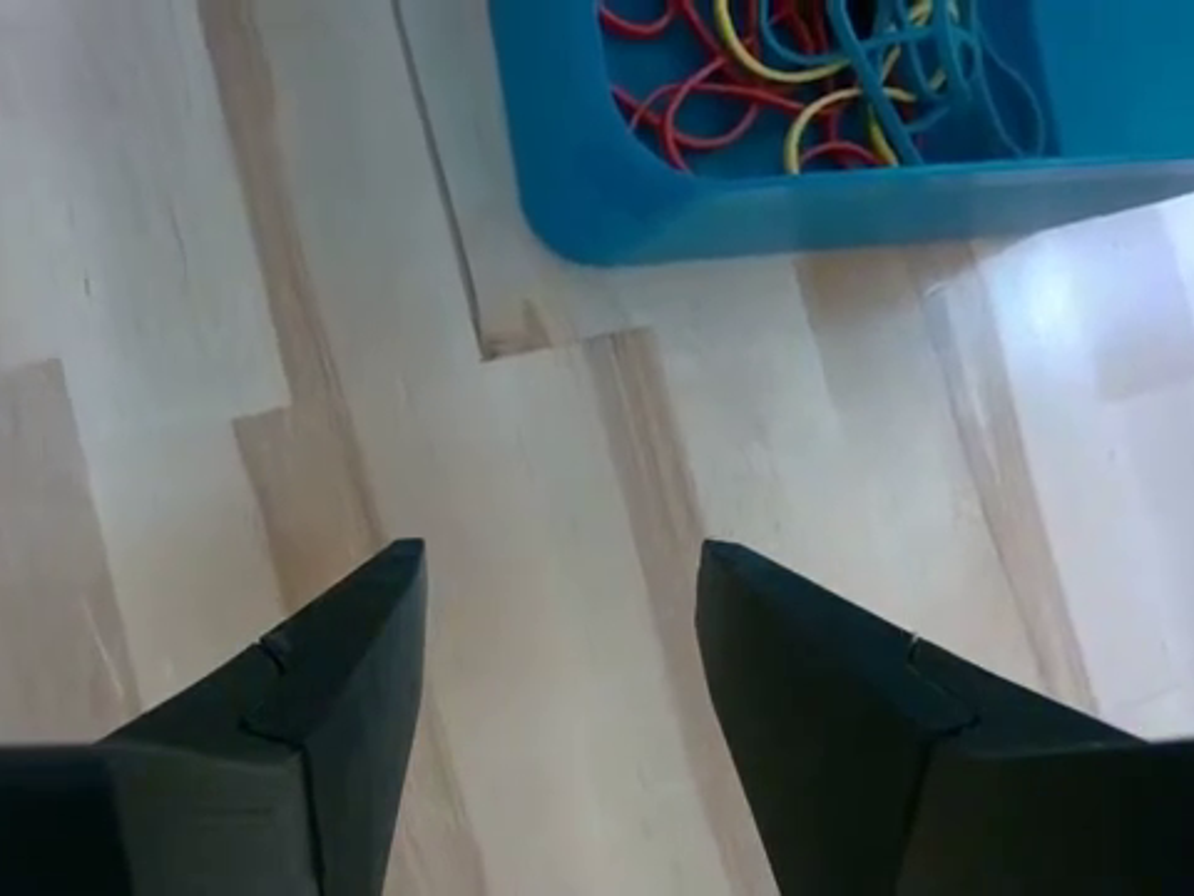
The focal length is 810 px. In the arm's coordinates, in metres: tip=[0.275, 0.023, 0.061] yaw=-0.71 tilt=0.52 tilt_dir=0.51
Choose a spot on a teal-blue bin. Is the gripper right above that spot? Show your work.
Teal-blue bin: pixel (1165, 75)
Going straight down, the gripper lands at: (483, 572)
Offset right in the image ≈ 0.189 m
Offset up in the image ≈ 0.136 m
Image right, in the arm's axes = (cos(yaw), sin(yaw)) = (cos(-0.71), sin(-0.71)) = (0.758, -0.652)
Image up, in the arm's axes = (-sin(yaw), cos(yaw)) = (0.652, 0.758)
Move = offset right × image right + offset up × image up = 0.189 × (0.758, -0.652) + 0.136 × (0.652, 0.758) = (0.232, -0.020) m
Target = tip + move = (0.275, 0.023) + (0.232, -0.020) = (0.507, 0.003) m
Distance to move = √(0.232² + (-0.020)²) = 0.233 m
Lined up (within 0.02 m)? 0.233 ≥ 0.02, so no
